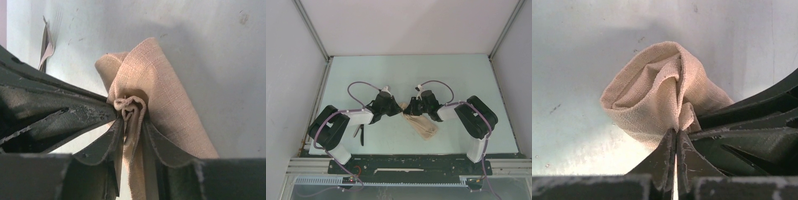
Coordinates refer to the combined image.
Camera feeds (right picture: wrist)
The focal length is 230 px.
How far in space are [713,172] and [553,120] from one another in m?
0.100

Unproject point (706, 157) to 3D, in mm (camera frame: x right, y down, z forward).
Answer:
(28, 39, 151)

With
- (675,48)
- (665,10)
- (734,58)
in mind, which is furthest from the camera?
(734,58)

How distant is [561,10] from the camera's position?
13.0 centimetres

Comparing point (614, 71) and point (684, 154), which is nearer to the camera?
point (684, 154)

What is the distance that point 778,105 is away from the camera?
15.1 cm

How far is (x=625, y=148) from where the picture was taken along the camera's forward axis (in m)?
0.166

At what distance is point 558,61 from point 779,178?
0.429ft

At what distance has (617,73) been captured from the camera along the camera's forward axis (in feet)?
0.496

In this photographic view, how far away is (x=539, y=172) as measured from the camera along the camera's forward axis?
0.135 meters

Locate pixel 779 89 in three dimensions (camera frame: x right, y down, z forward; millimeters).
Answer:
(80, -7, 153)

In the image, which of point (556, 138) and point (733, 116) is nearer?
point (556, 138)

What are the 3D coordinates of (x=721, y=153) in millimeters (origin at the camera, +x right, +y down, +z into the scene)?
(37, 35, 147)

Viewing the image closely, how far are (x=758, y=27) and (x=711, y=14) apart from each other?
2.80 inches

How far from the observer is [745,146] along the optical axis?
0.470 feet

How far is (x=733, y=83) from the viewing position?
0.735 feet

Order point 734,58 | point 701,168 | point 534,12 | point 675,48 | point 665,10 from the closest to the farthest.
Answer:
1. point 701,168
2. point 534,12
3. point 675,48
4. point 665,10
5. point 734,58

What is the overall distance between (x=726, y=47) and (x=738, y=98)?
0.055 meters

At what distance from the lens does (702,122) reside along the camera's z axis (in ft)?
0.540

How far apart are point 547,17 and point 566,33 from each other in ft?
0.038

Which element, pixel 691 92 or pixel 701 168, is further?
pixel 691 92

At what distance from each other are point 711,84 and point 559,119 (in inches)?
4.03

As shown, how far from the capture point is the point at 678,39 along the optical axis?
0.178 m
